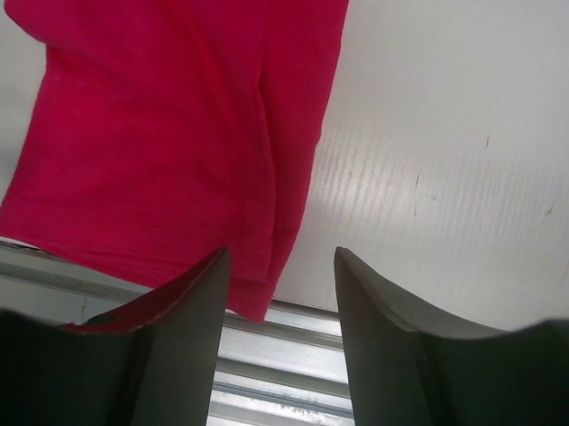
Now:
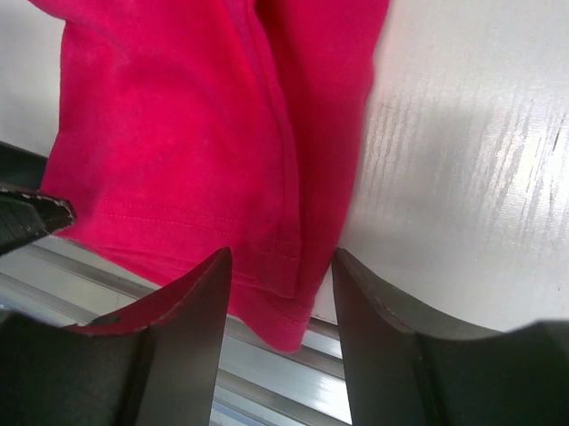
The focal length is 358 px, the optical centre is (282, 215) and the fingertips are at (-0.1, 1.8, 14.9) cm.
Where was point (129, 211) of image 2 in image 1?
[116, 219]
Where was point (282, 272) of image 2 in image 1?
[257, 266]
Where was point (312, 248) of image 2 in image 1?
[278, 248]
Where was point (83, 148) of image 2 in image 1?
[61, 162]
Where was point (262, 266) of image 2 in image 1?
[236, 262]
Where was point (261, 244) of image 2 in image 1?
[239, 246]
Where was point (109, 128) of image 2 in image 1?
[92, 147]
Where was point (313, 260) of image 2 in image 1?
[278, 257]
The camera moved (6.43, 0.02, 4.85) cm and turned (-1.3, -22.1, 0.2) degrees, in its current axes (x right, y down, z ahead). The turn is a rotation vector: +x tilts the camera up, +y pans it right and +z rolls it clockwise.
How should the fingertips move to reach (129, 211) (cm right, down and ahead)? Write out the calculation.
In image 1: (116, 219)
Lens distortion: small
Without the rotation = (116, 219) rotated by (1.3, 22.1, -0.2) degrees = (265, 211)
Disparity in x = 265 − 129 = 136 px
Pixels from centre = 265 − 282 = -17 px
Depth = (focal length × move right − pixels from centre × move ahead) / disparity = (358 × 6.43 − (-17) × 4.85) / 136 = (2301.94 − (-82.45)) / 136 = 2384.39 / 136 = 17.5 cm
Right of the camera = (x − centre x) × depth / focal length = (129 − 282) × 17.5 / 358 = -7.5 cm
Down from the camera = (y − centre y) × depth / focal length = (211 − 215) × 17.5 / 358 = -0.2 cm
Offset = (right, down, depth) − fingertips = (-7.5, -0.2, 17.5) − (-0.1, 1.8, 14.9) = (-7.4, -2.0, 2.6) cm
Is that point where the fingertips would close? no
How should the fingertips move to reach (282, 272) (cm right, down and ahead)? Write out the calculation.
In image 1: (257, 266)
Lens distortion: small
Without the rotation = (257, 266) rotated by (1.3, 22.1, -0.2) degrees = (399, 260)
Disparity in x = 399 − 282 = 117 px
Pixels from centre = 399 − 282 = 117 px
Depth = (focal length × move right − pixels from centre × move ahead) / disparity = (358 × 6.43 − 117 × 4.85) / 117 = (2301.94 − 567.45) / 117 = 1734.49 / 117 = 14.8 cm
Right of the camera = (x − centre x) × depth / focal length = (282 − 282) × 14.8 / 358 = 0.0 cm
Down from the camera = (y − centre y) × depth / focal length = (272 − 215) × 14.8 / 358 = 2.4 cm
Offset = (right, down, depth) − fingertips = (0.0, 2.4, 14.8) − (-0.1, 1.8, 14.9) = (0.1, 0.6, -0.1) cm
Is that point where the fingertips would close? yes
